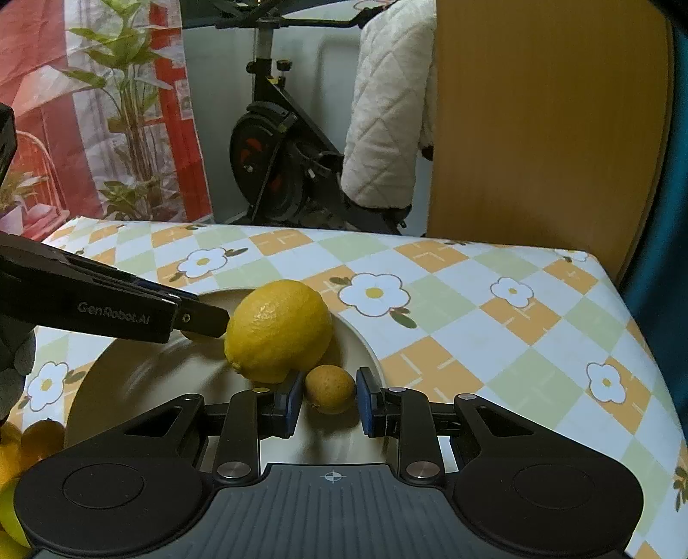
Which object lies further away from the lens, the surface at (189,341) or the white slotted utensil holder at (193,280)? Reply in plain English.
I can't spot any white slotted utensil holder.

How far is the yellow lemon at (280,329) from the surface at (169,321)? Roughly is fine. Reply in plain English.
The yellow lemon at (280,329) and the surface at (169,321) are 2 in apart.

Point to a cream plate, then give the depth in inches.
(129,379), 7 in

Point to an exercise bike.
(275,172)

